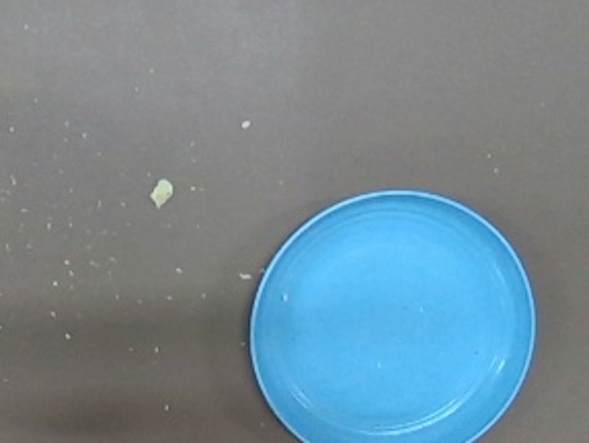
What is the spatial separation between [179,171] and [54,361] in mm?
166

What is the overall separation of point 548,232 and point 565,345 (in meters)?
0.08

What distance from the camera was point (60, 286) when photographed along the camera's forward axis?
0.55 meters

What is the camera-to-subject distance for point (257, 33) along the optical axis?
21.90 inches

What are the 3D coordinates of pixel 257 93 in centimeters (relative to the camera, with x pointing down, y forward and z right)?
(-8.9, 56.0, -2.7)

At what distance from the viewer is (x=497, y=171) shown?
0.59 meters

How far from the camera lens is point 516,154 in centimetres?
59.2

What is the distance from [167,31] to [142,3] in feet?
0.08

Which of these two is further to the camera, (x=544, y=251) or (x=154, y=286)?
(x=544, y=251)

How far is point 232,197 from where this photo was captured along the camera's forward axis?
0.56 m

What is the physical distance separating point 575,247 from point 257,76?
25.9 centimetres

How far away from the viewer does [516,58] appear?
23.03 inches

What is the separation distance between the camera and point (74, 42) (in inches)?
21.17

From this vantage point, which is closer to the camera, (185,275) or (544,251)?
(185,275)

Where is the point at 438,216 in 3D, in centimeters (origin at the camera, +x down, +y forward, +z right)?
(-0.3, 57.4, 9.7)

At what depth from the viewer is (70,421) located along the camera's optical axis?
56.3cm

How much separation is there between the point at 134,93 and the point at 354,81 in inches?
6.01

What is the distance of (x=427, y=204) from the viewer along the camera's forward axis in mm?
568

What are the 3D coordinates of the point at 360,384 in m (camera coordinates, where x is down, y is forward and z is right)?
(0.118, 0.586, 0.046)

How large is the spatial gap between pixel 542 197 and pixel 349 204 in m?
0.14

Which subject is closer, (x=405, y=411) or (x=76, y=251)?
(x=76, y=251)
